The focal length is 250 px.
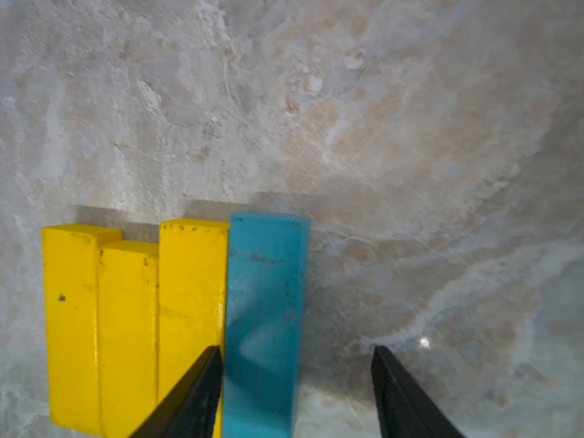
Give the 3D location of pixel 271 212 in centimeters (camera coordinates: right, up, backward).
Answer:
(-0.9, 0.3, -10.5)

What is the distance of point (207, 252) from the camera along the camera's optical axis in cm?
9.7

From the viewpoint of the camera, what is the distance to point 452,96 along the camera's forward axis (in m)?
0.087

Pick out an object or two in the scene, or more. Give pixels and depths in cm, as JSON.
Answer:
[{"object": "teal bar", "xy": [264, 303], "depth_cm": 9.4}]

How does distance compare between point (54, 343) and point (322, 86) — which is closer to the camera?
point (322, 86)

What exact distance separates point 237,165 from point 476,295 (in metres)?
0.107

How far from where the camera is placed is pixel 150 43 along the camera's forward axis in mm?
110

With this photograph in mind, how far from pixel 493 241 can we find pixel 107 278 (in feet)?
0.507

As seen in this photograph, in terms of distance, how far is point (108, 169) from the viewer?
121mm

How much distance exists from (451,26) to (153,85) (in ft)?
0.398

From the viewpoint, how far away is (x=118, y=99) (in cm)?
11.6

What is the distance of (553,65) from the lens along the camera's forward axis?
3.13 inches

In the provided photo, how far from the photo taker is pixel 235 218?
9.3 cm

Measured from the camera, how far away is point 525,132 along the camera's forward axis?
0.083 metres

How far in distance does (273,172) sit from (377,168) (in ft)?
0.139

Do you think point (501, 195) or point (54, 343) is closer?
point (501, 195)

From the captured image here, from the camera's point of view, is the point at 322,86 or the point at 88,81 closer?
the point at 322,86

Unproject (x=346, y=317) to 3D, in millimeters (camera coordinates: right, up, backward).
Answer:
(23, -39, -102)
